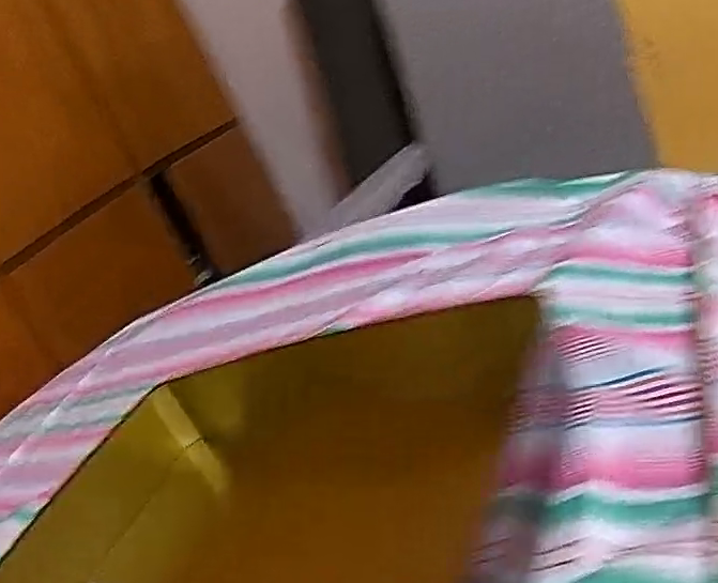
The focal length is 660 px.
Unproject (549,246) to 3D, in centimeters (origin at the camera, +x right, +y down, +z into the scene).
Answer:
(13.4, -3.6, 46.0)

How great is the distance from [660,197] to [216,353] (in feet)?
1.281

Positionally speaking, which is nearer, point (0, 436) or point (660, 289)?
point (660, 289)

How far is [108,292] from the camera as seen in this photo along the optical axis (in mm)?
1098

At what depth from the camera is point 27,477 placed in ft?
1.787

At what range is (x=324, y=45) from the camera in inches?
47.38

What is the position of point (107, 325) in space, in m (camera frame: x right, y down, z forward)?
(-0.432, 0.041, 1.082)

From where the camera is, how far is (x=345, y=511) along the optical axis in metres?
0.297

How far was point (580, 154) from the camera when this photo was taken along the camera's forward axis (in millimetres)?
961

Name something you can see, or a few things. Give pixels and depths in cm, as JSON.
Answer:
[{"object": "box", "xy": [327, 464], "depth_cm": 33.9}]

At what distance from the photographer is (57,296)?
1.006 meters

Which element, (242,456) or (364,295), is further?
(364,295)

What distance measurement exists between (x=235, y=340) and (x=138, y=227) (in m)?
0.697

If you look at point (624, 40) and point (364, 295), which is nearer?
point (364, 295)

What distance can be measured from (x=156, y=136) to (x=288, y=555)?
45.18 inches

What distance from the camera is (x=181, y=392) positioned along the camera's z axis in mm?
424

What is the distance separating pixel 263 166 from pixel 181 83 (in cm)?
29.4

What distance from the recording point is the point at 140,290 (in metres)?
1.165
